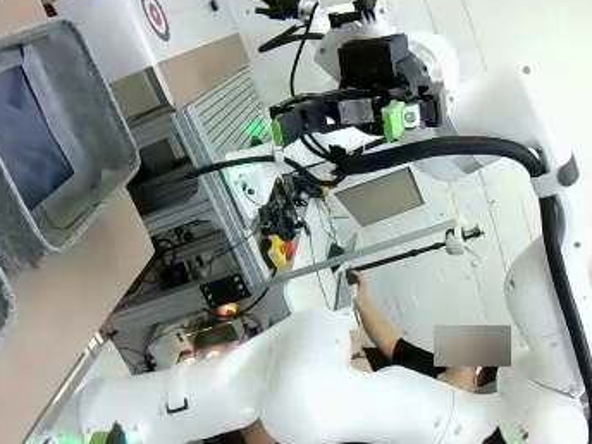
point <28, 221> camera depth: 0.5 m.
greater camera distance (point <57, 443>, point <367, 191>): Point <367, 191>.
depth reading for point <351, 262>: 2.8 m.
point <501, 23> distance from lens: 3.2 m.
